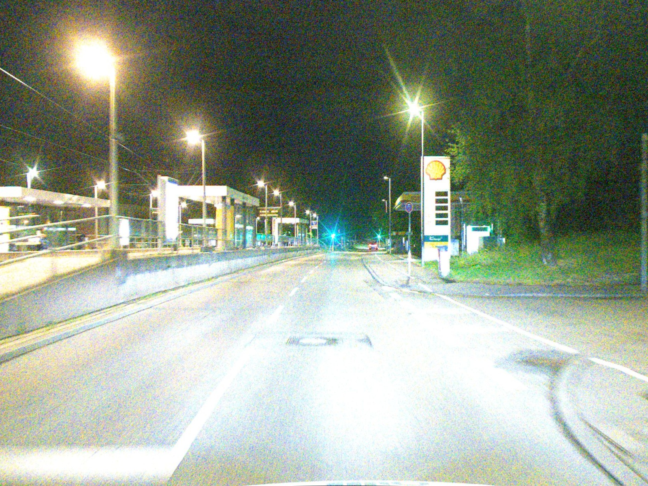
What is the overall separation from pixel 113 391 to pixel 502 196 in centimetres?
2021

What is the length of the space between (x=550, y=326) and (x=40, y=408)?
8.63m

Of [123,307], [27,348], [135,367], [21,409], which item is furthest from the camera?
[123,307]

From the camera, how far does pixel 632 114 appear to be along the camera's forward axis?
25166 mm

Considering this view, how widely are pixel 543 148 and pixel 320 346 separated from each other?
1428cm

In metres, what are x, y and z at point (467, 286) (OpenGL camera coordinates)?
(4.63, -1.35, -21.03)

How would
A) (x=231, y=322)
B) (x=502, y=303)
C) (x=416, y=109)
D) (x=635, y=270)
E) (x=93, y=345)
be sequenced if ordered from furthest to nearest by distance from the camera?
(x=416, y=109) > (x=635, y=270) > (x=502, y=303) > (x=231, y=322) > (x=93, y=345)

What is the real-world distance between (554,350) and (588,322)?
3635mm

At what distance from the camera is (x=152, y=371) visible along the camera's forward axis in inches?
297

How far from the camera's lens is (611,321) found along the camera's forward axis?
12.0 m

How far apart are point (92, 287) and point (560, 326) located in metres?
8.72

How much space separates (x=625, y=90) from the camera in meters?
22.3

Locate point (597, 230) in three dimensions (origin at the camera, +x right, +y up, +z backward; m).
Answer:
(11.95, 0.52, -28.25)

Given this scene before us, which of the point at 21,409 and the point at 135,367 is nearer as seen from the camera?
the point at 21,409

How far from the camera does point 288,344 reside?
9470 millimetres

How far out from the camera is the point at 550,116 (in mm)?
19732

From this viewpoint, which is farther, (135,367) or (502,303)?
(502,303)

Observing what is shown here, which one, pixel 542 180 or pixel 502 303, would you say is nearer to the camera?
pixel 502 303

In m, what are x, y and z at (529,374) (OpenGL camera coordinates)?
(2.30, -1.39, -7.25)

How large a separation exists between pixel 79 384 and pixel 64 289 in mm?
4906

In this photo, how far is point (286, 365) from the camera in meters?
8.00

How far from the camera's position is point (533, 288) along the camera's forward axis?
19.3 m

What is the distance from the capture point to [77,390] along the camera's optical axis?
21.6 ft
